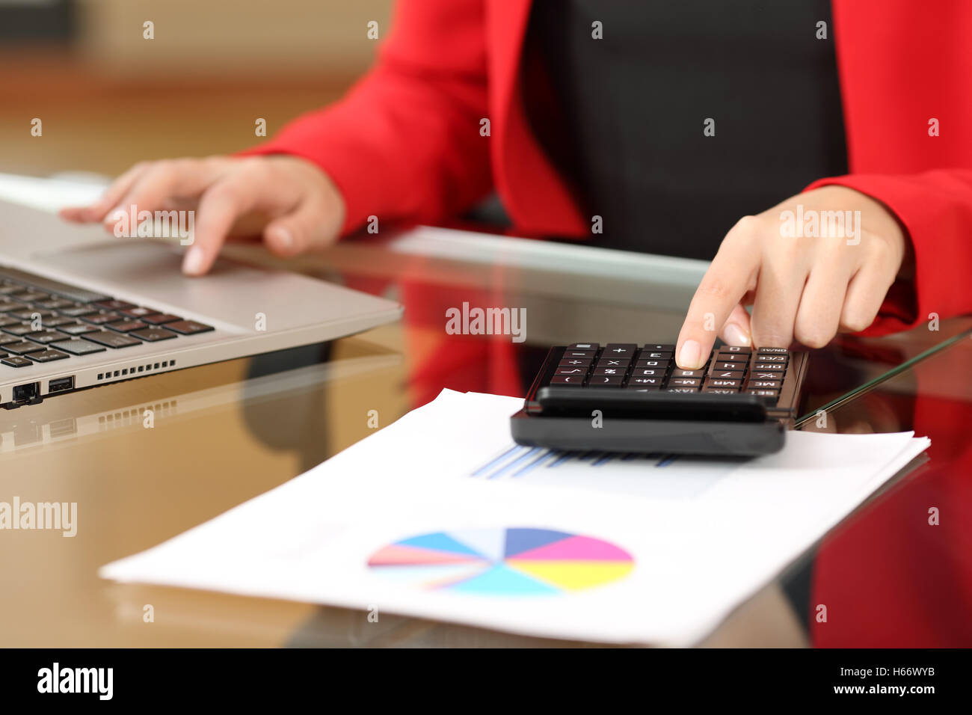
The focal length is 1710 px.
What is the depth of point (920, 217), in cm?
96.4
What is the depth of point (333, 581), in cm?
62.3
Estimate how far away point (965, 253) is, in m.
0.99
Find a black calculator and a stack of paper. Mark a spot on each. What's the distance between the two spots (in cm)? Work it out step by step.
Black calculator: at (662, 401), depth ≈ 72.6 cm
Stack of paper: at (527, 530), depth ≈ 66.0 cm
Gap across the image ≈ 7.6 cm
Depth gap = 72.6 - 66.0 = 6.6 cm
Total distance = √(gap across the image² + depth gap²) = √(7.6² + 6.6²) = 10.1 cm
